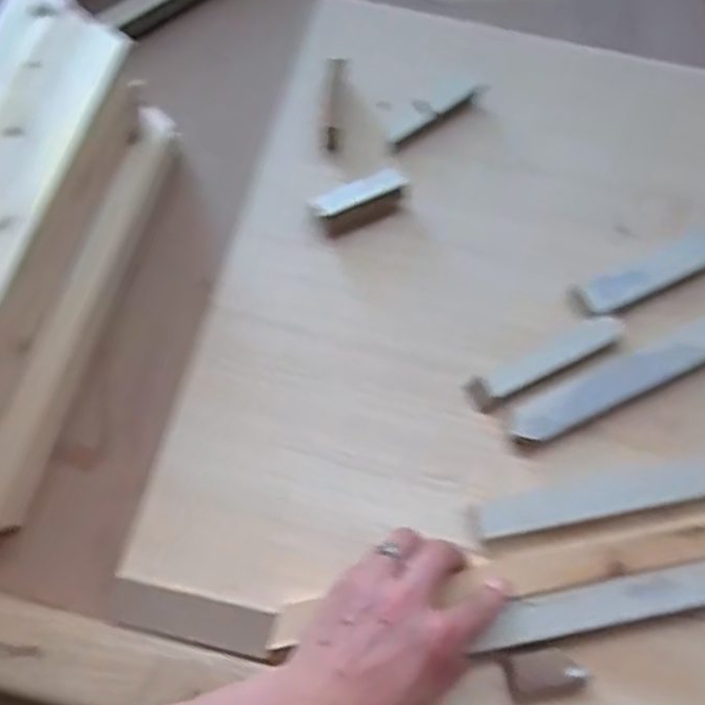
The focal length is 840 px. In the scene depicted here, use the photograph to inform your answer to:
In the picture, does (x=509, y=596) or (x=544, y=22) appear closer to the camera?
(x=509, y=596)

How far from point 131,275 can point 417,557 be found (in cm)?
32.7

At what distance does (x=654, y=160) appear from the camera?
2.637 feet

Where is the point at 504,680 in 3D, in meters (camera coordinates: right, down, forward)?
(0.101, 0.218, 0.551)

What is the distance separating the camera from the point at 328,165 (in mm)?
710

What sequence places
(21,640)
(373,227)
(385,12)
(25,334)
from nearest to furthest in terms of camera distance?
(21,640) < (25,334) < (373,227) < (385,12)

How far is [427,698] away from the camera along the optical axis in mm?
481

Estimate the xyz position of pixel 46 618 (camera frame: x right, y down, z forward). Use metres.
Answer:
(-0.198, 0.172, 0.541)

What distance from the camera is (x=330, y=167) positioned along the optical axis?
711 millimetres

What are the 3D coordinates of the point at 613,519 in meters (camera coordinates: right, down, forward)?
(0.183, 0.117, 0.583)

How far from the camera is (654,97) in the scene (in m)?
0.784

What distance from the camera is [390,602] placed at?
484mm

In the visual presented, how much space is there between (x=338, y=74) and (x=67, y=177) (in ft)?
0.852

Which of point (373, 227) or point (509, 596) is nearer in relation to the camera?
point (509, 596)

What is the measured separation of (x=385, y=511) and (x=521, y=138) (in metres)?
0.425

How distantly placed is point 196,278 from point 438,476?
0.273 metres

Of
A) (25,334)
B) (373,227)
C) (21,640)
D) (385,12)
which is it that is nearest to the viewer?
(21,640)

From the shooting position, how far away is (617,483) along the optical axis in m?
0.597

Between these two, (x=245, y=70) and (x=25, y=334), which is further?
(x=245, y=70)

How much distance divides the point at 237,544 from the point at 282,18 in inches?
20.49

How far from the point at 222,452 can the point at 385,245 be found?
8.59 inches

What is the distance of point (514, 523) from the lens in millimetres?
587

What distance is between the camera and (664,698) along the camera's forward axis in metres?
0.544
